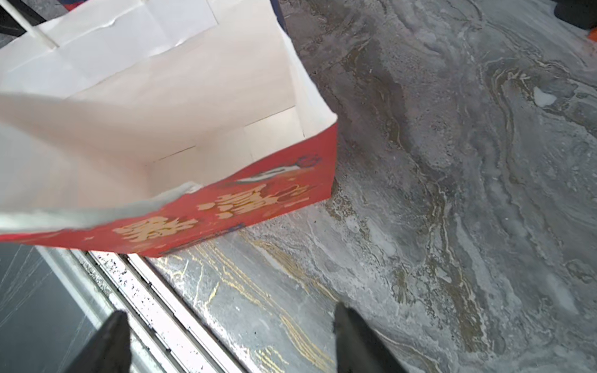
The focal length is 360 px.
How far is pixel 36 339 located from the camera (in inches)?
15.93

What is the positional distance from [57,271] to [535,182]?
54.3 centimetres

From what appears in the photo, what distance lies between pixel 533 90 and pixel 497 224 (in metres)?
0.142

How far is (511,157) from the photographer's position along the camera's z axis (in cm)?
41.0

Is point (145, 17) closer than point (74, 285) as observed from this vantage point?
Yes

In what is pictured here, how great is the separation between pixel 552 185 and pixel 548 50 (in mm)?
141

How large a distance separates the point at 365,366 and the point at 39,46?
0.217 meters

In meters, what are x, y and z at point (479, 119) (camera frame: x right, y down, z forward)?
(0.189, -0.071, 0.418)

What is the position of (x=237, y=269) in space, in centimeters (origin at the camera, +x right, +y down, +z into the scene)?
(-7.2, 8.3, 40.7)

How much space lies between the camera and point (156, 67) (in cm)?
24.0

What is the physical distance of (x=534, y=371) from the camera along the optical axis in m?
0.379

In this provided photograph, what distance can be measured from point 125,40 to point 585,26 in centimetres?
46.6

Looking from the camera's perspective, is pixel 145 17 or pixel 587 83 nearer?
pixel 145 17

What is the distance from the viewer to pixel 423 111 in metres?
0.423

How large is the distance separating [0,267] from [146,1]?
43.6 centimetres

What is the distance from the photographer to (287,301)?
15.69 inches

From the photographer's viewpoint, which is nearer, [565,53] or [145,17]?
[145,17]

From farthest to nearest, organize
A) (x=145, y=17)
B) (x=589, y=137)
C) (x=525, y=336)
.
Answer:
(x=589, y=137), (x=525, y=336), (x=145, y=17)

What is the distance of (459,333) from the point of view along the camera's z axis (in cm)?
38.7

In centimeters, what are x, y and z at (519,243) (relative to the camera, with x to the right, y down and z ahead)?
(20.5, 4.6, 39.7)

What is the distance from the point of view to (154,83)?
0.852 ft

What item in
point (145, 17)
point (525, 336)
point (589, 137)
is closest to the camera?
point (145, 17)

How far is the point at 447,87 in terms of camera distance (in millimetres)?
426
